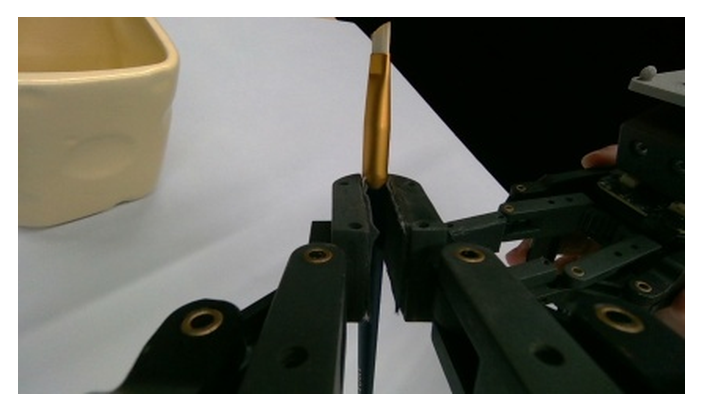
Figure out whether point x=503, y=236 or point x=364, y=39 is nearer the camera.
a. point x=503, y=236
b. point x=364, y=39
a
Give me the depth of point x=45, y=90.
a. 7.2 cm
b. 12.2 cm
b
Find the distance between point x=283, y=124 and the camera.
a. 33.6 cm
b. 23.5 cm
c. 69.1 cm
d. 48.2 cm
a
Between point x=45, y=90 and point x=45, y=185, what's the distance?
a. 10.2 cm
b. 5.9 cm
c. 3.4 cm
b
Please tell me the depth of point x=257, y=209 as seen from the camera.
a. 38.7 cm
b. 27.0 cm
b
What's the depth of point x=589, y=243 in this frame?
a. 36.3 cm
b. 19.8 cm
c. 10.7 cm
b
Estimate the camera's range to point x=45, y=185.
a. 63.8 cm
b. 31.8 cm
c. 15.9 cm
c
